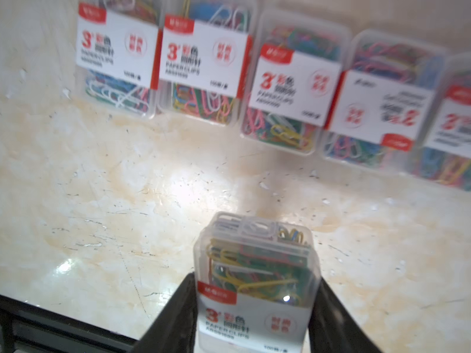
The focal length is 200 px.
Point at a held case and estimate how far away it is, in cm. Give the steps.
Position in the image: (249, 245)
Opposite edges: (195, 282), (319, 282)
Size in pixels = 319 - 195 = 124 px
Real size ~ 5.0 cm
Depth = focal length * real size / size in pixels = 200 * 5.0 / 124 = 8.1 cm
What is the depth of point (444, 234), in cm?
15.4
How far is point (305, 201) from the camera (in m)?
0.16
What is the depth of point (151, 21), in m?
0.12
